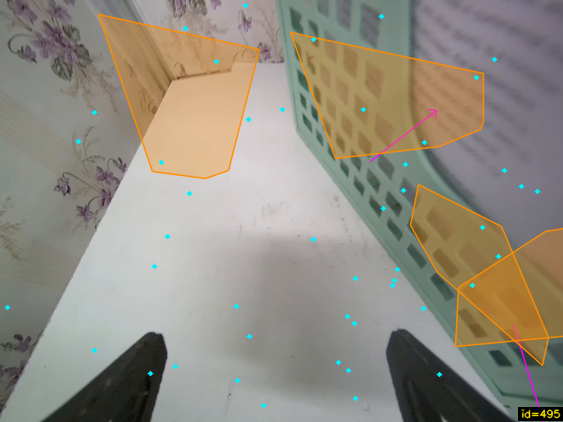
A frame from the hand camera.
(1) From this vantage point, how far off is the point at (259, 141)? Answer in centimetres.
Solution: 27.4
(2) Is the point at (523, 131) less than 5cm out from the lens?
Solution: No
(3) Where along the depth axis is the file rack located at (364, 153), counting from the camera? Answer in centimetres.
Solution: 15.1
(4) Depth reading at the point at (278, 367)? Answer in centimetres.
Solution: 16.0
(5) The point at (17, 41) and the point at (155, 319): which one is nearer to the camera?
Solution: point at (155, 319)
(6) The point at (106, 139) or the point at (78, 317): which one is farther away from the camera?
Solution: point at (106, 139)
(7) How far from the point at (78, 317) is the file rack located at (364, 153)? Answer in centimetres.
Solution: 28.1
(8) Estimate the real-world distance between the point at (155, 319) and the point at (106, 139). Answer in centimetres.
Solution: 28.4
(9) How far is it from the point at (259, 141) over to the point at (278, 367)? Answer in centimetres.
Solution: 20.9
